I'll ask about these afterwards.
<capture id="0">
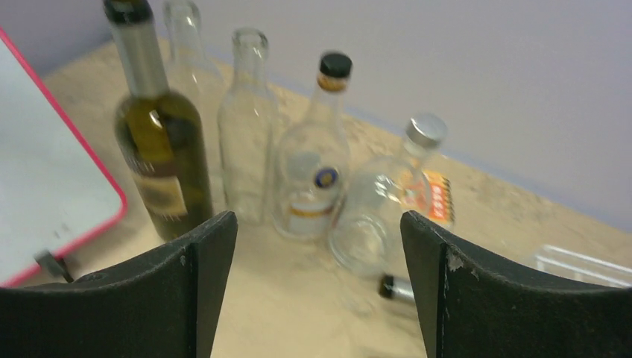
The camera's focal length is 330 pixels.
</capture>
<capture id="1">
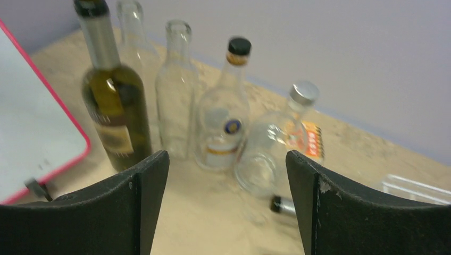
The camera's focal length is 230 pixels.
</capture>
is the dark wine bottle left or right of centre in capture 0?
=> left
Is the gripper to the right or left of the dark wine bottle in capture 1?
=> right
